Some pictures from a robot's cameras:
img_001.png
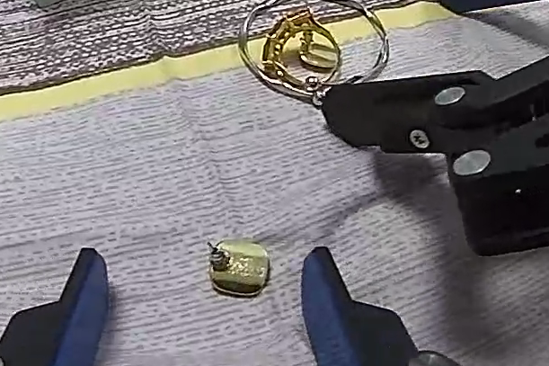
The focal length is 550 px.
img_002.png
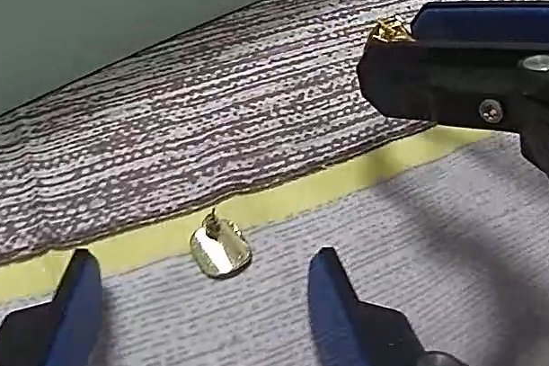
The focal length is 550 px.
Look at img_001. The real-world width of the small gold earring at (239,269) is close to 0.015 meters.
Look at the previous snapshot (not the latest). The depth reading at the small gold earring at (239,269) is 0.126 meters.
